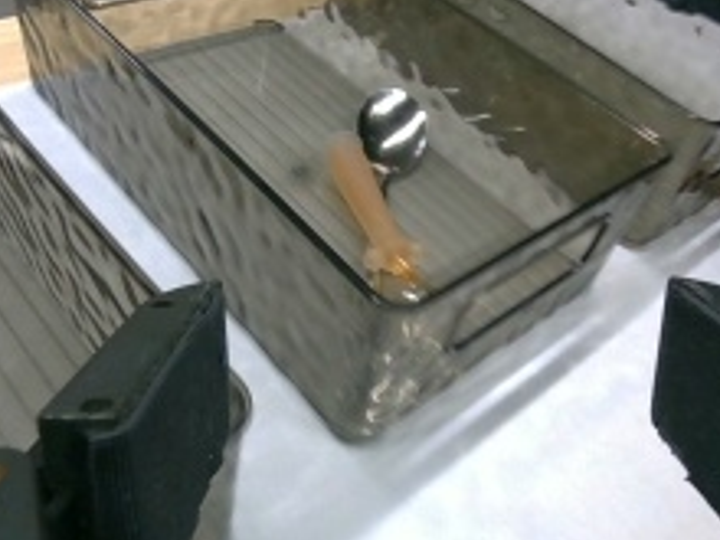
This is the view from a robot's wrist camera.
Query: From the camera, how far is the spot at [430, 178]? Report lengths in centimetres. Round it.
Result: The spot at [430, 178] sits about 35 cm away.
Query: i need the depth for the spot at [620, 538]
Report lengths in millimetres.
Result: About 238 mm from the camera.
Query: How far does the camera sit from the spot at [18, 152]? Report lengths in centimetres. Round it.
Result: 22 cm or so.
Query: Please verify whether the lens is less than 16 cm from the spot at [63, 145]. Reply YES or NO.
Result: NO
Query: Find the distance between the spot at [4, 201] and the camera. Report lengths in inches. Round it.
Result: Approximately 10 in.
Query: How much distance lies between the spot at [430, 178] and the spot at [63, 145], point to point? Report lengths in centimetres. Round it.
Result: That's roughly 17 cm.
